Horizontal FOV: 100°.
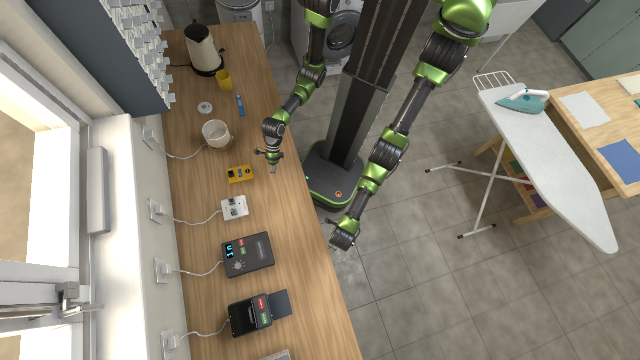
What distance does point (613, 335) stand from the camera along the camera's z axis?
6.852 feet

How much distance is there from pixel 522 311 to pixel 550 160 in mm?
1261

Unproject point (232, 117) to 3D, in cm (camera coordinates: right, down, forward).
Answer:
(-46.3, -33.1, 142.3)

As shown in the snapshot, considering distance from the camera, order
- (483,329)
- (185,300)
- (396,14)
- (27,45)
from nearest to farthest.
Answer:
(27,45) < (396,14) < (185,300) < (483,329)

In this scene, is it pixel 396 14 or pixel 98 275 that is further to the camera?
pixel 396 14

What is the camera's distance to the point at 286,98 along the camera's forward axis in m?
2.617

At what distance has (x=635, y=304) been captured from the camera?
2204 millimetres

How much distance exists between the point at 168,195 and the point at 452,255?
2.090 m

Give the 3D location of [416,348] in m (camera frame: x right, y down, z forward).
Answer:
(0.683, 1.192, 1.903)

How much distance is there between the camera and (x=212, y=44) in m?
1.398

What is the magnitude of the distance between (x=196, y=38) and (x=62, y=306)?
4.433 feet

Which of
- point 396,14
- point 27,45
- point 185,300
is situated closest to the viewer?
point 27,45

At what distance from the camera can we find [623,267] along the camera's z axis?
2320mm

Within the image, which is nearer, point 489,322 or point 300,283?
point 300,283

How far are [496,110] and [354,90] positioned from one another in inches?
38.46

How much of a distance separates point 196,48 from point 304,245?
1117mm

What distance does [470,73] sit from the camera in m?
3.032

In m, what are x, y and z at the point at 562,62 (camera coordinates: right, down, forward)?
(2.959, -1.434, 3.282)

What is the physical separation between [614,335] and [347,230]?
267.4cm

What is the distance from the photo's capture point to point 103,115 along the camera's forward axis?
0.880 metres

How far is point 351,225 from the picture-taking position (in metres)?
0.941

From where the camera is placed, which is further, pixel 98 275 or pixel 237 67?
pixel 237 67

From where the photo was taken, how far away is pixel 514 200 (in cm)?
245.7
